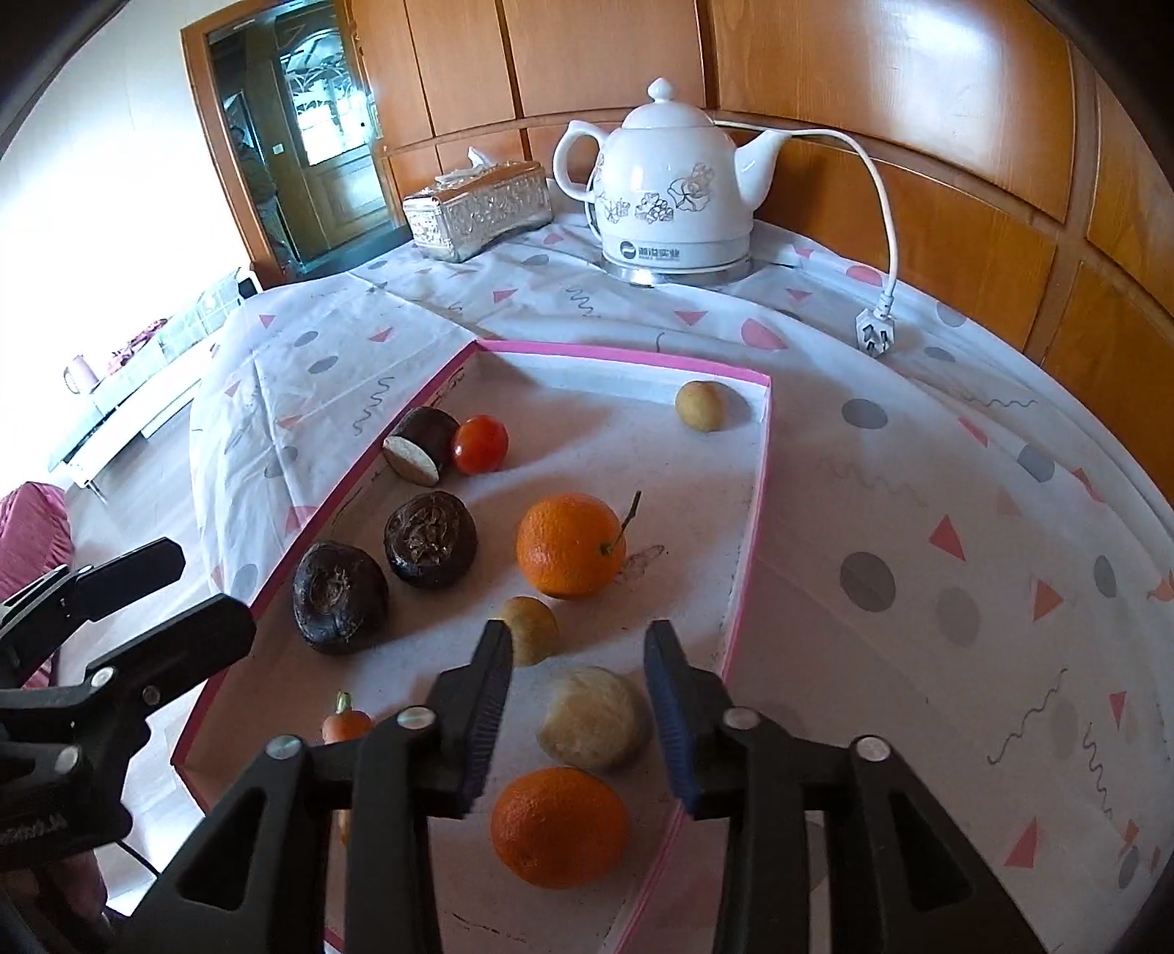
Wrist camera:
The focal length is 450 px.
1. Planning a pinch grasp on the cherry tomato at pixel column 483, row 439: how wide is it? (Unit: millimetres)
Approx. 27 mm.
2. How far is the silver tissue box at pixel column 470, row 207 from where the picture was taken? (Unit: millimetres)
Approx. 441 mm.
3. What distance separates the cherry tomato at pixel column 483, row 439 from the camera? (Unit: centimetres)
Approx. 21.3 cm.
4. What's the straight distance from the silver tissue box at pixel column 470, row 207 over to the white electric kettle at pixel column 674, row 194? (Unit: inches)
Approx. 11.0 in.
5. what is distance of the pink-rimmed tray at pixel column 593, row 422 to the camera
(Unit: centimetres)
Approx. 24.2 cm.
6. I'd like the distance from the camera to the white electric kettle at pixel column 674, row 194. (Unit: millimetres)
Approx. 288 mm.
